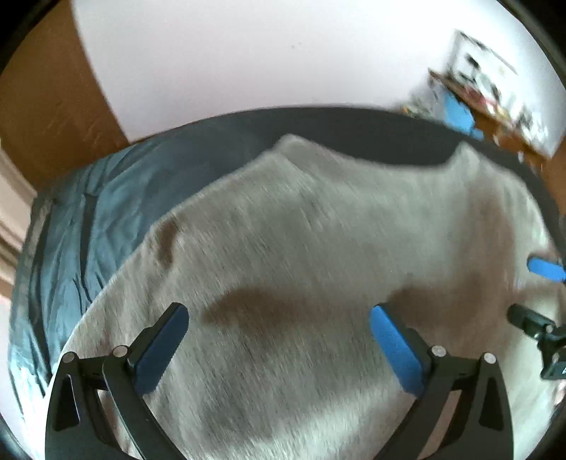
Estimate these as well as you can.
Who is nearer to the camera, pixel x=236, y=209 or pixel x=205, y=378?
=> pixel x=205, y=378
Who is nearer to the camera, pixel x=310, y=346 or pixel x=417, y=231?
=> pixel x=310, y=346
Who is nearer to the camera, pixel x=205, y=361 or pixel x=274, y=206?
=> pixel x=205, y=361
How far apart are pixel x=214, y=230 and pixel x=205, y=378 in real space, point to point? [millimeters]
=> 96 millimetres
